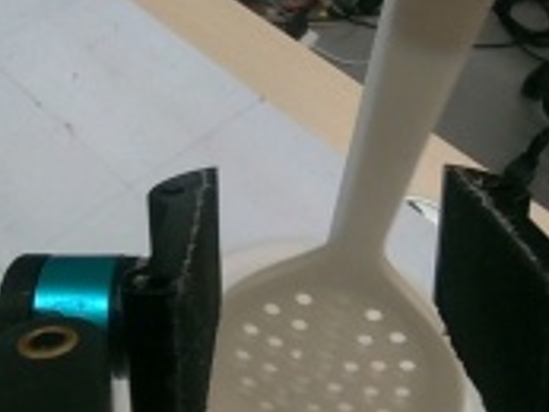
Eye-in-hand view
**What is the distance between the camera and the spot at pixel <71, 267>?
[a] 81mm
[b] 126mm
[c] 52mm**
[a]

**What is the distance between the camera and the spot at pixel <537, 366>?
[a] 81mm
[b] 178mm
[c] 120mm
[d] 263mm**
[a]

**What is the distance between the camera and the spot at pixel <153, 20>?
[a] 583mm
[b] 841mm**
[a]

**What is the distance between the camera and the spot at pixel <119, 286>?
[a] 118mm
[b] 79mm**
[b]

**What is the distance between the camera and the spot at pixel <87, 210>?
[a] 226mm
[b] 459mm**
[b]

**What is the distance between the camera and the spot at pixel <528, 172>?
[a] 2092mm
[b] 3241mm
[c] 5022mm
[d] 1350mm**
[d]

